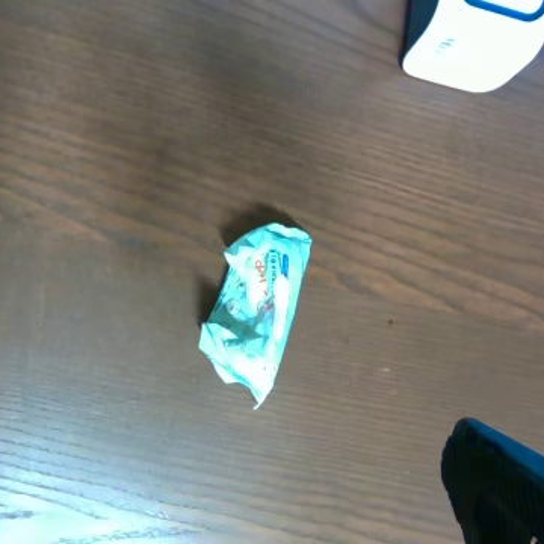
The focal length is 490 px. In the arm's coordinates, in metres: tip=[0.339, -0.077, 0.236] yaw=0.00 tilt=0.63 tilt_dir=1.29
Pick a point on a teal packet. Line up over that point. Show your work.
Teal packet: pixel (245, 330)
Where the gripper would land: (133, 374)
Gap right in the picture ≈ 0.069 m
Gap up in the picture ≈ 0.031 m
Picture right, in the arm's axes = (cos(yaw), sin(yaw)) = (cos(0.00), sin(0.00)) = (1.000, 0.000)
Picture up, in the arm's axes = (-sin(yaw), cos(yaw)) = (0.000, 1.000)
Move = gap right * picture right + gap up * picture up = 0.069 * (1.000, 0.000) + 0.031 * (0.000, 1.000) = (0.069, 0.031) m
Target = tip + move = (0.339, -0.077) + (0.069, 0.031) = (0.408, -0.046) m
Length of the move = sqrt(0.069^2 + 0.031^2) = 0.076 m
Lined up already (within 0.02 m)? 0.076 >= 0.02, so no
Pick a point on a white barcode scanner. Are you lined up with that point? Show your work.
White barcode scanner: pixel (473, 40)
Where the gripper would land: (133, 374)
Gap right in the picture ≈ 0.235 m
Gap up in the picture ≈ 0.245 m
Picture right, in the arm's axes = (cos(yaw), sin(yaw)) = (cos(0.00), sin(0.00)) = (1.000, 0.000)
Picture up, in the arm's axes = (-sin(yaw), cos(yaw)) = (0.000, 1.000)
Move = gap right * picture right + gap up * picture up = 0.235 * (1.000, 0.000) + 0.245 * (0.000, 1.000) = (0.235, 0.245) m
Target = tip + move = (0.339, -0.077) + (0.235, 0.245) = (0.574, 0.168) m
Length of the move = sqrt(0.235^2 + 0.245^2) = 0.339 m
Lined up (within 0.02 m)? 0.339 >= 0.02, so no
